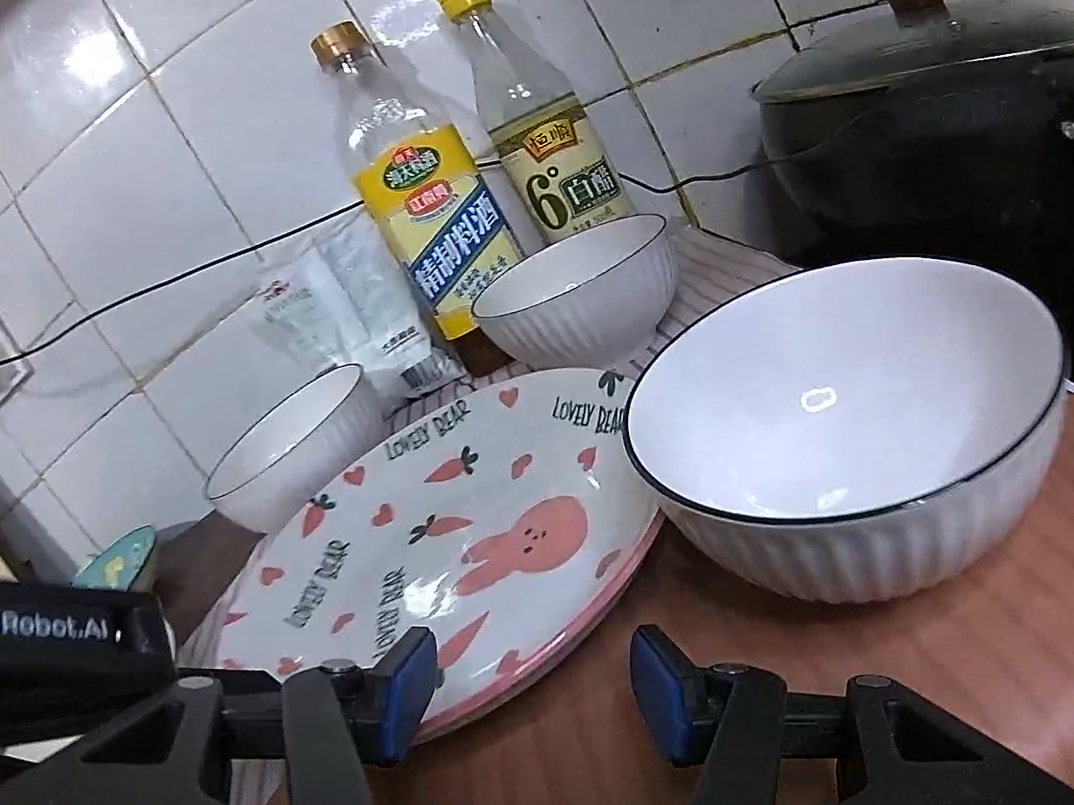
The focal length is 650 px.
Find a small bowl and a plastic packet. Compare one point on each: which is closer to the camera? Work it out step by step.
Small bowl: pixel (586, 302), depth ≈ 29.4 cm
Plastic packet: pixel (334, 298), depth ≈ 42.3 cm
Comparison: 29.4 < 42.3
Answer: small bowl
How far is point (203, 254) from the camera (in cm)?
41.9
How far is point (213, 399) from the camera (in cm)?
47.4
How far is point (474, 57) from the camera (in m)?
0.354
